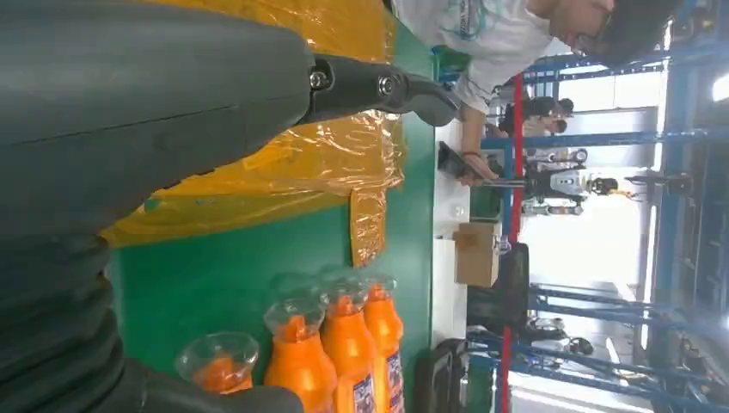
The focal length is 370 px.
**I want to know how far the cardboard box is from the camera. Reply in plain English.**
Seen from the camera, the cardboard box lies at a depth of 47.7 in.

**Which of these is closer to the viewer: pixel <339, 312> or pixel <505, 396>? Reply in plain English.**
When pixel <339, 312> and pixel <505, 396> are compared by distance to the camera, the closer is pixel <339, 312>.

